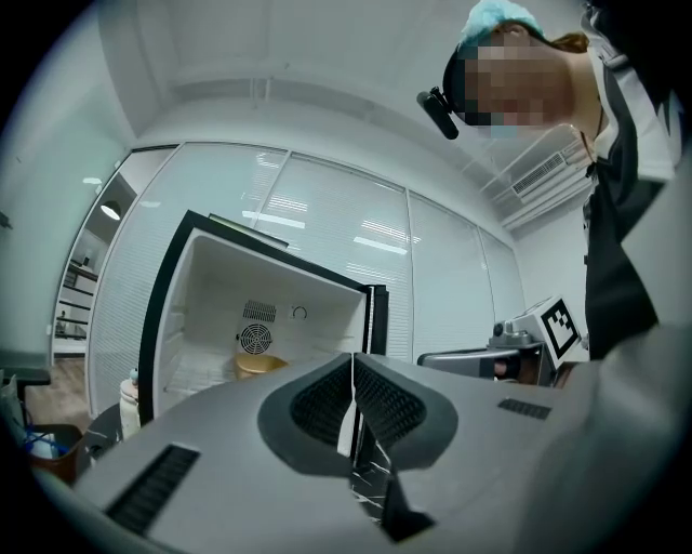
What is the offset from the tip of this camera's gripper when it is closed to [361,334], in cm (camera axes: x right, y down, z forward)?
(2.5, 9.0, 27.2)

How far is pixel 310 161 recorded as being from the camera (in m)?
1.162

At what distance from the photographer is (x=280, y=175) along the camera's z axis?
1.028m

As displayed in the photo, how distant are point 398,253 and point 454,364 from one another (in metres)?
1.073

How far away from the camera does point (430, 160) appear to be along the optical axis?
176.4 cm

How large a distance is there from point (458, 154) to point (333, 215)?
225.9 cm

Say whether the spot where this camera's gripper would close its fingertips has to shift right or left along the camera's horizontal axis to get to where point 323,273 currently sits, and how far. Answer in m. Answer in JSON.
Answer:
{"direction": "left", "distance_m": 0.058}

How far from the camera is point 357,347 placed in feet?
1.215

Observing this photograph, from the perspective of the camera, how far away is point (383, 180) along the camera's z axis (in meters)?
1.327

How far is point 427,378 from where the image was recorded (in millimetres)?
68

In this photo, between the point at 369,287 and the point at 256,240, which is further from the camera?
the point at 369,287

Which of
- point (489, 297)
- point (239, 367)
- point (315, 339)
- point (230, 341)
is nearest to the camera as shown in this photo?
point (239, 367)

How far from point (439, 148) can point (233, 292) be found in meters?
2.796

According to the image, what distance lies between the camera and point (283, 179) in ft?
3.380

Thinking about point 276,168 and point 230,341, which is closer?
point 230,341

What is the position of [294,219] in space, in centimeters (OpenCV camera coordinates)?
(-33.7, -35.9, 96.8)

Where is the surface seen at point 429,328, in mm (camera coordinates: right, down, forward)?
(565, 364, 1033)

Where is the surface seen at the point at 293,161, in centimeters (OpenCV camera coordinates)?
(-43.6, -91.2, 111.0)

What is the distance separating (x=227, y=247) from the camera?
0.702ft

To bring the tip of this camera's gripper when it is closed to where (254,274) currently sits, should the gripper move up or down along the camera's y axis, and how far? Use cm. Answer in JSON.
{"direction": "up", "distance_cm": 5.7}

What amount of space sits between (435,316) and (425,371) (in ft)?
3.879

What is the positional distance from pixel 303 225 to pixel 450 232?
4.506 feet

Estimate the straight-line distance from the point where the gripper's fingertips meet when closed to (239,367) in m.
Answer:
0.268

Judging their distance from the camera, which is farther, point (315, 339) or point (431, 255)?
point (431, 255)

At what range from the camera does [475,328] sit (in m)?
1.186

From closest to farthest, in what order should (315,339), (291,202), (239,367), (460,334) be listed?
(239,367), (315,339), (291,202), (460,334)

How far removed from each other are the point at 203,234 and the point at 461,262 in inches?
67.93
